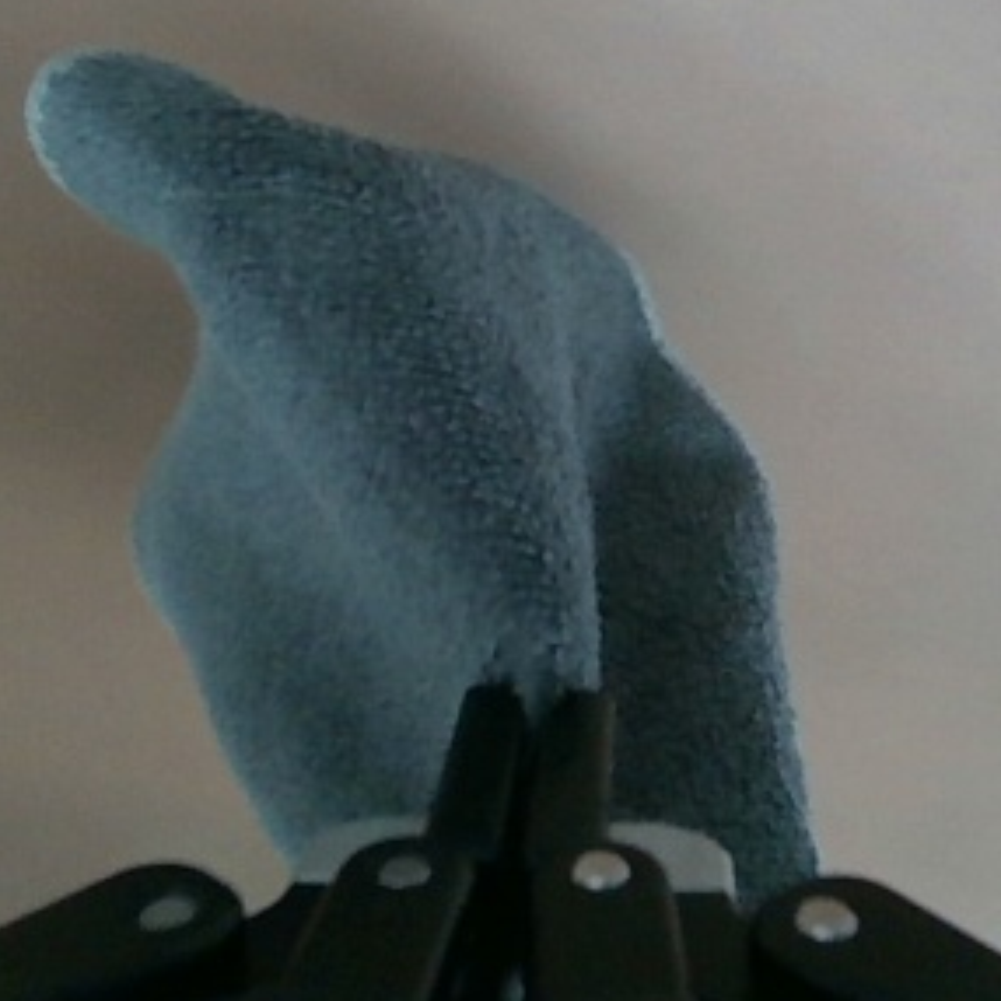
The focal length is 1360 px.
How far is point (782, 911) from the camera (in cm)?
11.2
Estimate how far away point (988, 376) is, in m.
0.73
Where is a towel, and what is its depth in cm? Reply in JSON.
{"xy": [442, 467], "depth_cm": 16.0}
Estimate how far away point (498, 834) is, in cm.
12.8
